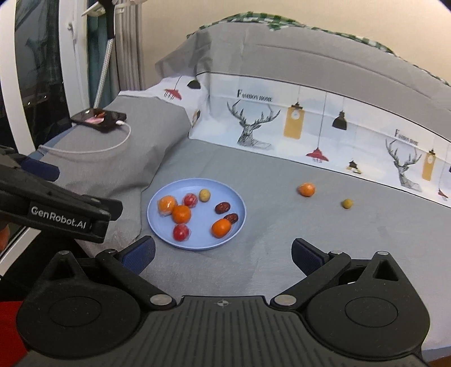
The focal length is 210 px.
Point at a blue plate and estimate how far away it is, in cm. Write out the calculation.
Pixel: (204, 216)
Edges: (147, 214), (246, 214)
Size in pixels = 246 - 147 = 99 px
True size ≈ 19.8 cm
Distance = focal length * true size / size in pixels = 210 * 19.8 / 99 = 42.0 cm
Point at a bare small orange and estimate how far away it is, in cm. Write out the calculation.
Pixel: (221, 227)
Edges: (213, 235), (228, 220)
Size in pixels = sqrt((228 - 213)^2 + (235 - 220)^2) = 21 px
True size ≈ 3.8 cm
Distance = focal length * true size / size in pixels = 210 * 3.8 / 21 = 38.0 cm
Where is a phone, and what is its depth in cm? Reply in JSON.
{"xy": [102, 120], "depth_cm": 39.9}
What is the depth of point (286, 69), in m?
0.624
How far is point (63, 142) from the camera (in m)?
0.335
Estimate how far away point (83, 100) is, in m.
0.882
